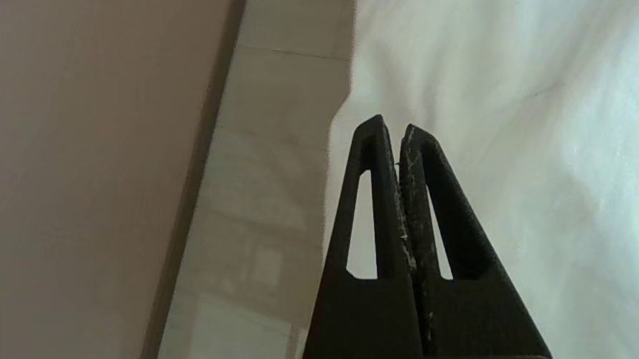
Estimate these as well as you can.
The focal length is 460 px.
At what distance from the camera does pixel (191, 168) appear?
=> 109.1 centimeters.
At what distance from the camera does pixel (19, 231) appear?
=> 81.7 centimeters.
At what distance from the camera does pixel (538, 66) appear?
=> 25.8 centimeters.
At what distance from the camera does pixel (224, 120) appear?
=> 114.2 centimeters.
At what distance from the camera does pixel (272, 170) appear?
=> 106.5 centimeters.
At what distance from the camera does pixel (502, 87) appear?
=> 26.3 centimeters.
